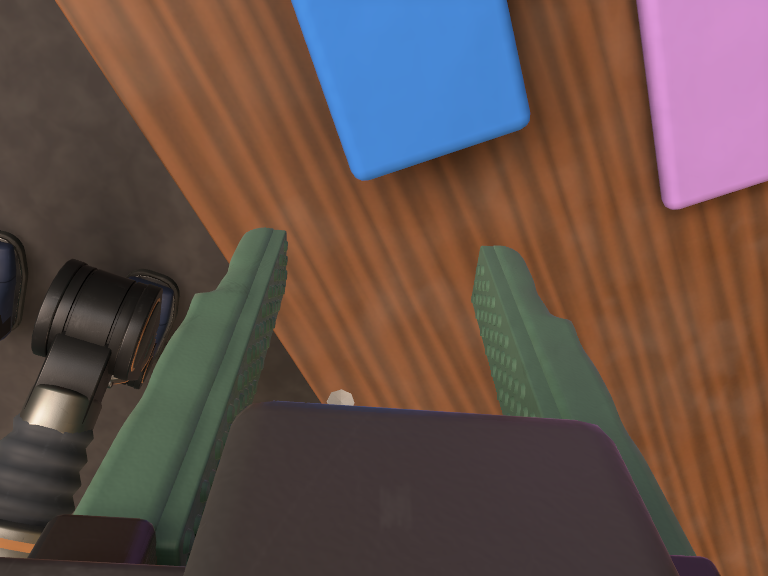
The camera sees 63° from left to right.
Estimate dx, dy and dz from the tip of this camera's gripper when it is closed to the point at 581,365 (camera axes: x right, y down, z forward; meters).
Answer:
(0.038, 0.021, -0.052)

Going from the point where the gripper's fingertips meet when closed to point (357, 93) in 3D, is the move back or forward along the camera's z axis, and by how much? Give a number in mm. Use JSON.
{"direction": "forward", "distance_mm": 68}

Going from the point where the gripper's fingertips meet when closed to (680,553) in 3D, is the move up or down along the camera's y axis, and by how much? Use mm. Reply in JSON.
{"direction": "down", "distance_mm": 40}

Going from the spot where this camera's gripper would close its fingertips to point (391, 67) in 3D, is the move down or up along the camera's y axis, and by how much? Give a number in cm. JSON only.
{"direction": "up", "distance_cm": 7.7}

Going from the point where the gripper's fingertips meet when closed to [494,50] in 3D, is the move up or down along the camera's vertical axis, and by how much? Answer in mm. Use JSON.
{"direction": "up", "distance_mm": 83}

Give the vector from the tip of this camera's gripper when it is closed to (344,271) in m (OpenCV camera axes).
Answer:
(-0.019, -0.002, 0.136)

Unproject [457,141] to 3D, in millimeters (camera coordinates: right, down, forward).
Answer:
(29, -58, 247)

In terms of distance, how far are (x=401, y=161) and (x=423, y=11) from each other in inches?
2.18

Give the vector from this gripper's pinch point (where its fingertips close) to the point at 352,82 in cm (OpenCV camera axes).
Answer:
(-1.1, -7.1, 6.6)

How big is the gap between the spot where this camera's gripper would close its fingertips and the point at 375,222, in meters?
0.129

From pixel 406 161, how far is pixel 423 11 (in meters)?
0.055

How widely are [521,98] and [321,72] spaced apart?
78mm

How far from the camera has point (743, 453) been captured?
375 mm

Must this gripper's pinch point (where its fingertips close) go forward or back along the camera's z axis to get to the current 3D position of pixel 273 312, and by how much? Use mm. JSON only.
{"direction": "back", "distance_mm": 24}

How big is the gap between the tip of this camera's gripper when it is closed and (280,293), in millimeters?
30

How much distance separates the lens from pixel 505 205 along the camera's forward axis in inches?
11.65

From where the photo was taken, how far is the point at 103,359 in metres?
0.656

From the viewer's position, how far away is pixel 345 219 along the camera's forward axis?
29.3cm

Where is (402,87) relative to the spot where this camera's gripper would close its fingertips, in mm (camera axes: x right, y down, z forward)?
(8, -70, 68)

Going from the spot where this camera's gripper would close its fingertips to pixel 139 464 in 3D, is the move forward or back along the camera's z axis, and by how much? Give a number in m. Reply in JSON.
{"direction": "back", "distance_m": 0.084}
